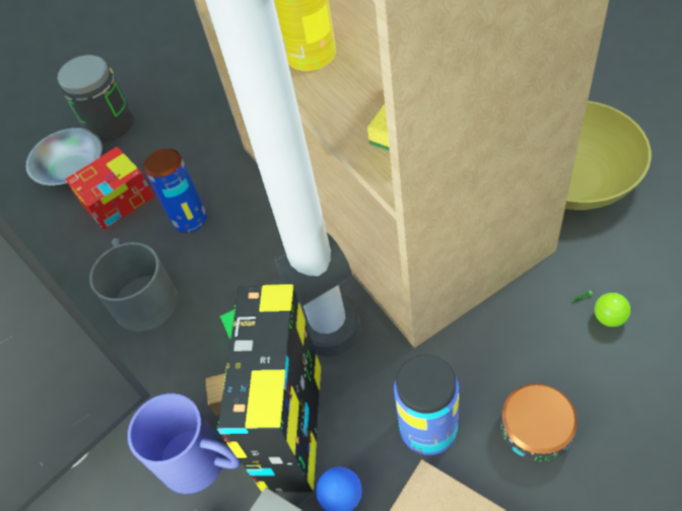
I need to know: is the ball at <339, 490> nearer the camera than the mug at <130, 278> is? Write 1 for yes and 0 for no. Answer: 1
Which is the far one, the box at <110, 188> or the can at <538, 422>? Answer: The box
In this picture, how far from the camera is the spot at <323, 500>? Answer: 79.0 centimeters
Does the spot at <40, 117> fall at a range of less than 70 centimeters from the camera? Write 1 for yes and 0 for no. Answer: 0
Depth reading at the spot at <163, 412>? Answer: 84.1 centimeters
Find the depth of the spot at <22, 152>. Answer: 122.7 centimeters
